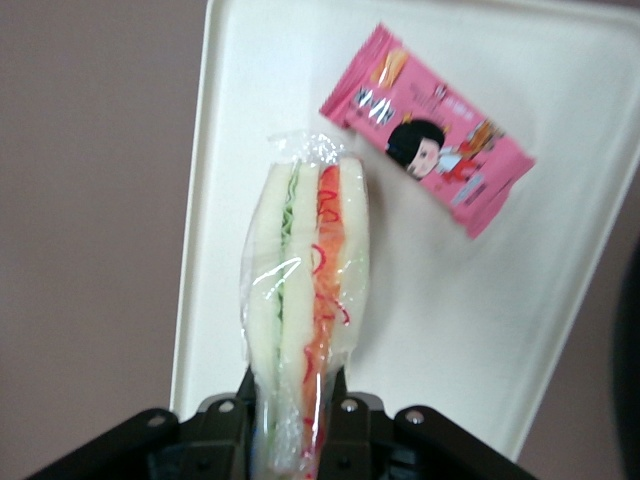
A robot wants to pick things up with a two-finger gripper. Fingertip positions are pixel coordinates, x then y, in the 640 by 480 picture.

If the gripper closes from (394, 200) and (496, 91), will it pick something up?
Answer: Yes

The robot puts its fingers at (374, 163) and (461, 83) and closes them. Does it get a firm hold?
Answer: Yes

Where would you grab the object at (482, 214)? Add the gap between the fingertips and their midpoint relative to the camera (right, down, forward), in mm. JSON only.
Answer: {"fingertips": [[390, 181], [470, 87]], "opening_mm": 70, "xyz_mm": [63, -63, 231]}

